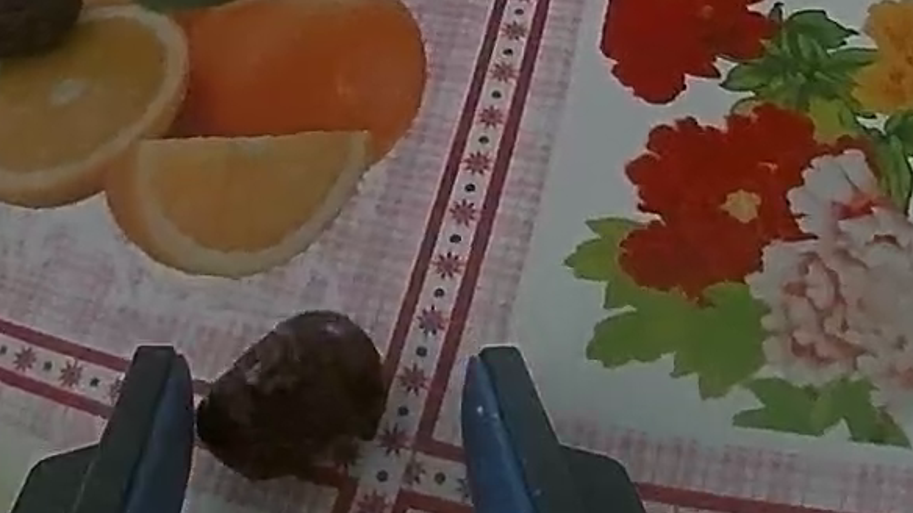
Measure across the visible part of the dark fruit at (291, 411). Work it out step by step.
Actual size ~ 2.5 cm
Edges: (235, 468), (368, 335)
Apparent size = sqrt((368 - 235)**2 + (468 - 335)**2) = 188 px
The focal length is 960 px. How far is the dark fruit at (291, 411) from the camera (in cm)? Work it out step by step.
Distance = focal length * actual size / apparent size = 960 * 2.5 / 188 = 12.8 cm
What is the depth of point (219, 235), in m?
0.153
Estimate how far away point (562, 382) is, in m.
0.127
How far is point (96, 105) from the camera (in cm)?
17.5
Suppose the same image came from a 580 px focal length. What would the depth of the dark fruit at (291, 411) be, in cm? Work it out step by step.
Distance = focal length * actual size / apparent size = 580 * 2.5 / 188 = 7.7 cm
